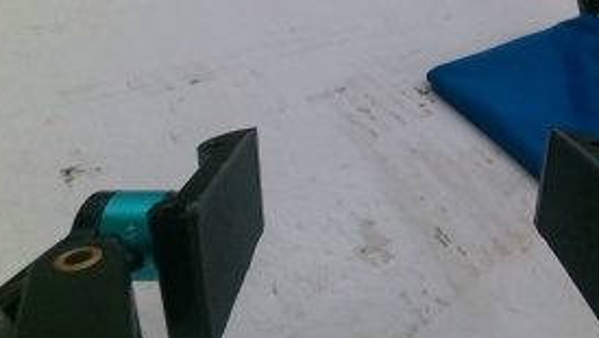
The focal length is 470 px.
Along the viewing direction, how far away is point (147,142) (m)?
0.204
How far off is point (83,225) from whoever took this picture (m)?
0.085
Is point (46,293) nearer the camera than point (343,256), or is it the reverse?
point (46,293)
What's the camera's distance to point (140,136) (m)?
0.206
